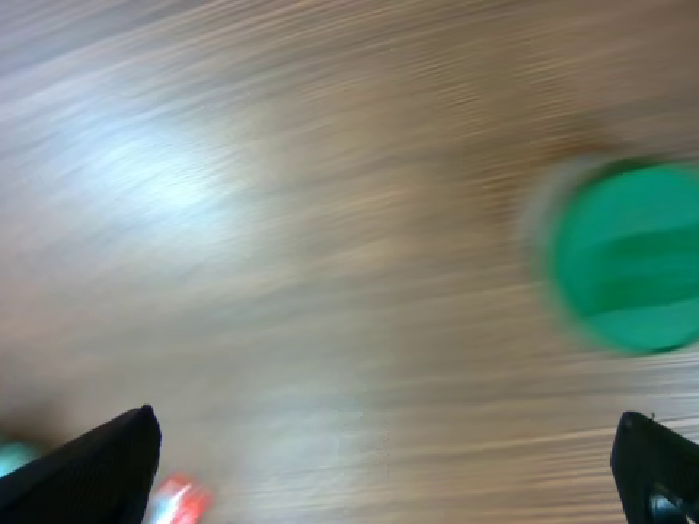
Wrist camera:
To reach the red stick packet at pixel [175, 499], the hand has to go left.
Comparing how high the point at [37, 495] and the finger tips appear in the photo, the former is lower.
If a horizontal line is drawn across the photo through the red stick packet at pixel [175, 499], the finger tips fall above it.
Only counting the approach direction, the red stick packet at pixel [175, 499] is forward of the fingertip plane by 6 inches.
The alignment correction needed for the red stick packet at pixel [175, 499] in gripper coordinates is 6 inches left and 9 inches down.
